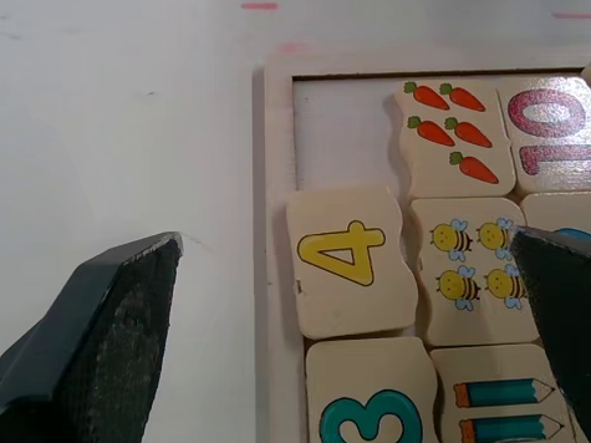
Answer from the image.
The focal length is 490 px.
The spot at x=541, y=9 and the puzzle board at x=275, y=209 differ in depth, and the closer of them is the puzzle board at x=275, y=209.
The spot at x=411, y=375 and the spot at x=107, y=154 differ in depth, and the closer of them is the spot at x=411, y=375.
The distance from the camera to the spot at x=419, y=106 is 13.6 cm.
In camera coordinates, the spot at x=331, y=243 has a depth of 12.4 cm.
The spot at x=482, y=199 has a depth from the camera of 12.6 cm.
